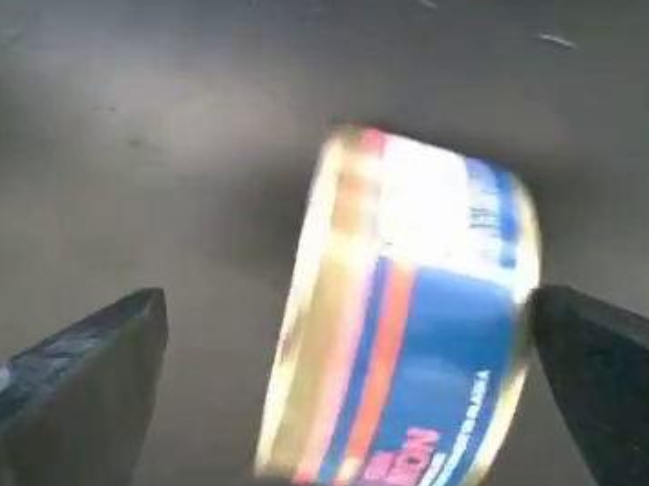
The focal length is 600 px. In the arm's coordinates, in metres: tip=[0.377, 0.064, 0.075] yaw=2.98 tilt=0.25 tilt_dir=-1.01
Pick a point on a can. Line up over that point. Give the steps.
Can: at (410, 327)
Spot straight below the gripper: (356, 309)
Error right in the image ≈ 0.010 m
Error up in the image ≈ -0.002 m
Image right, in the arm's axes = (cos(yaw), sin(yaw)) = (cos(2.98), sin(2.98)) = (-0.987, 0.161)
Image up, in the arm's axes = (-sin(yaw), cos(yaw)) = (-0.161, -0.987)
Move = error right * image right + error up * image up = 0.010 * (-0.987, 0.161) + (-0.002) * (-0.161, -0.987) = (-0.010, 0.004) m
Goal = tip + move = (0.377, 0.064) + (-0.010, 0.004) = (0.367, 0.068) m
Distance to move = sqrt((-0.010)^2 + 0.004^2) = 0.011 m
Already lined up (within 0.02 m)? 0.011 < 0.02, so yes
